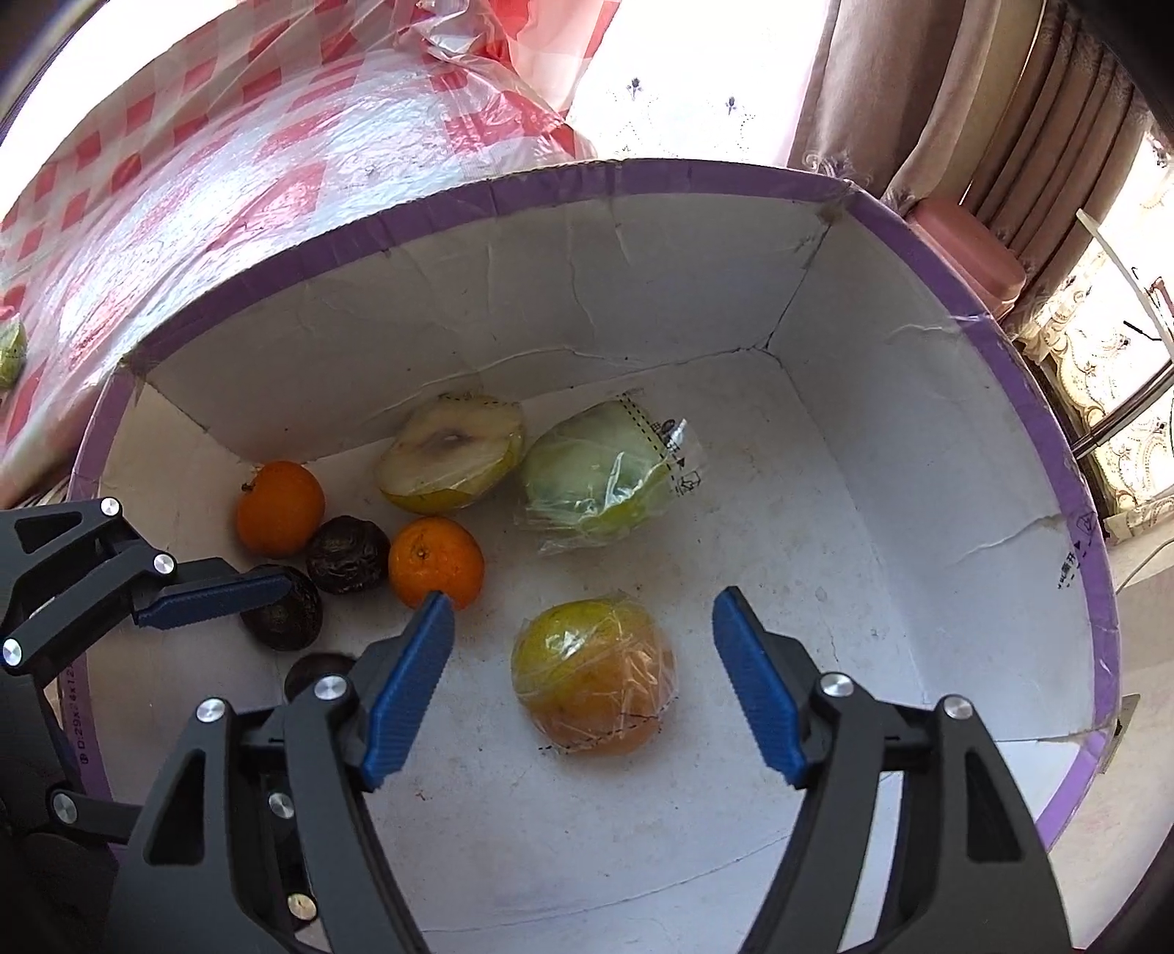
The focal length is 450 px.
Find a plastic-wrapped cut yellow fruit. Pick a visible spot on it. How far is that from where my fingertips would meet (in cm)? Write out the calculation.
Where the fingertips would meet: at (589, 607), depth ~ 12.9 cm
Plastic-wrapped cut yellow fruit: at (458, 445), depth ~ 17.1 cm
Forward = object depth - fingertip depth = 17.1 - 12.9 = 4.2 cm
Right of the fingertips ~ -5.0 cm
Down from the fingertips ~ -5.1 cm
Straight-line distance = sqrt(forward**2 + right**2 + down**2) = sqrt(4.2**2 + (-5.0)**2 + (-5.1)**2) = 8.3 cm
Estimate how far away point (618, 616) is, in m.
0.153
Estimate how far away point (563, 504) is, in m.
0.158
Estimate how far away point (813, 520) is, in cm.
19.3
